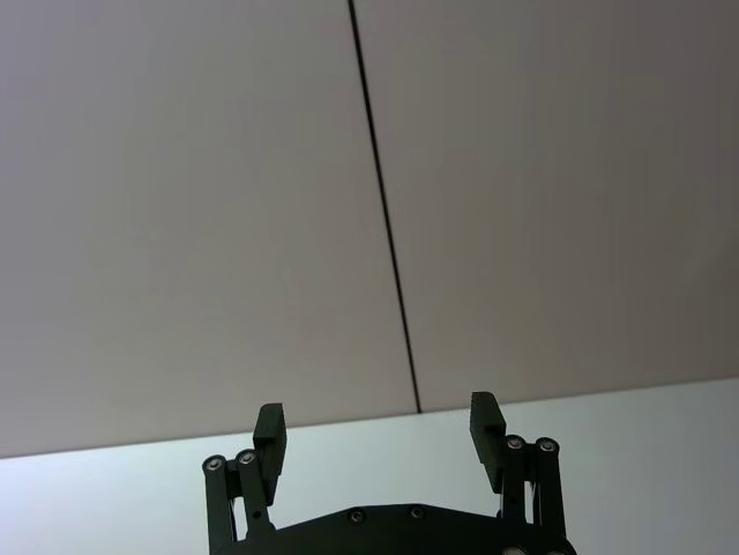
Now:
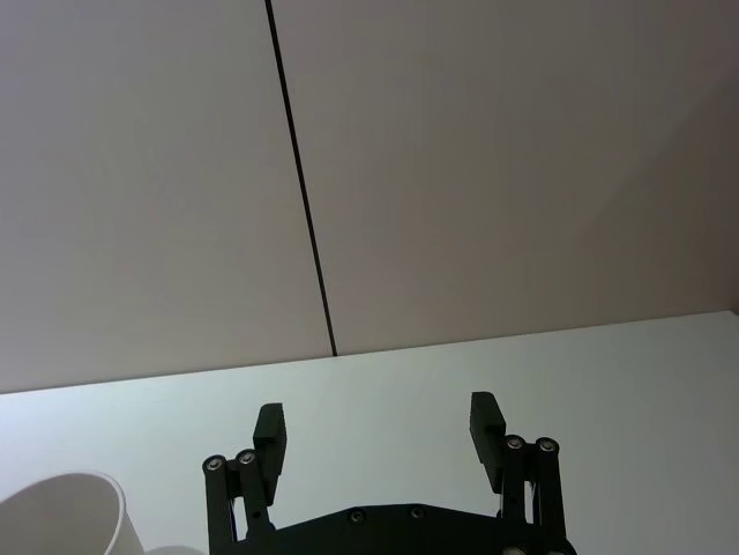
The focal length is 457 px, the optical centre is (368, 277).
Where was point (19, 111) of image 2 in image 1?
[152, 204]
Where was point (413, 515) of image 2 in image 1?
on the gripper
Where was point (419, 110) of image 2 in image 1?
[551, 184]
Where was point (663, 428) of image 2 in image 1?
out of view
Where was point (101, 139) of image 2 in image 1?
[224, 226]
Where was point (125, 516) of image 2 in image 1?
out of view
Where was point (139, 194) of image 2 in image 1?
[256, 277]
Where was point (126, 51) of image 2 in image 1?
[254, 143]
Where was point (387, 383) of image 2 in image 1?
hidden
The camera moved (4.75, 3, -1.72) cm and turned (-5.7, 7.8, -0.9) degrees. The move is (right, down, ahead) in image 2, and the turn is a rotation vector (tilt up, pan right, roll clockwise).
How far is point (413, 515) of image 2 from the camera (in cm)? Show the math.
In image 1: it moves with the camera, so can't triangulate
Estimated depth ~ 11.2 cm
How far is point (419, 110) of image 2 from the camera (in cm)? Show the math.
In image 1: (551, 184)
Lens distortion: small
Without the rotation = (551, 184) rotated by (5.7, -7.8, 0.9) degrees = (487, 143)
Shift in x = 487 - 419 = 68 px
Pixels from centre = 487 - 368 = 119 px
Depth = (focal length * move right - pixels from centre * move ahead) / shift = (457 * 4.75 - 119 * (-1.72)) / 68 = (2170.75 - (-204.68)) / 68 = 2375.43 / 68 = 34.9 cm
